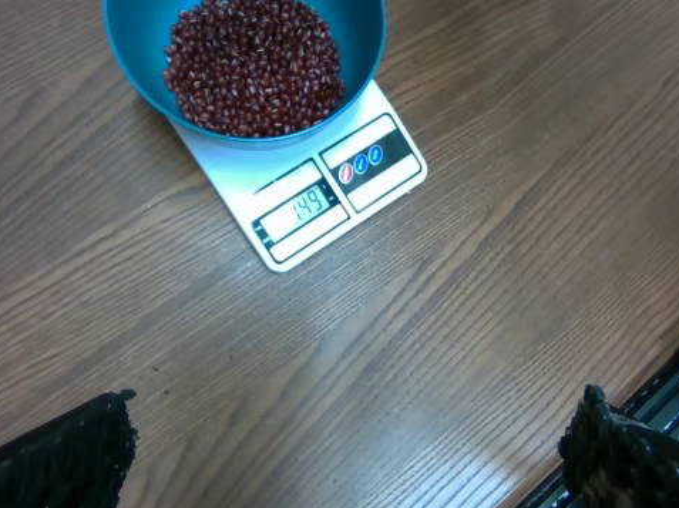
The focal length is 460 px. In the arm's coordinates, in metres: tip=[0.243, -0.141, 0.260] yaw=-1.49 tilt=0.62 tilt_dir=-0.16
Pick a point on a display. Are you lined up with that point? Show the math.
Display: at (312, 209)
Where the gripper would land if lowered vertically: (297, 349)
Error right in the picture ≈ 0.008 m
Error up in the picture ≈ 0.107 m
Picture right, in the arm's axes = (cos(yaw), sin(yaw)) = (cos(-1.49), sin(-1.49)) = (0.081, -0.997)
Picture up, in the arm's axes = (-sin(yaw), cos(yaw)) = (0.997, 0.081)
Move = error right × picture right + error up × picture up = 0.008 × (0.081, -0.997) + 0.107 × (0.997, 0.081) = (0.107, 0.001) m
Goal = tip + move = (0.243, -0.141) + (0.107, 0.001) = (0.350, -0.140) m
Distance to move = √(0.107² + 0.001²) = 0.107 m
Lined up (within 0.02 m)? 0.107 ≥ 0.02, so no
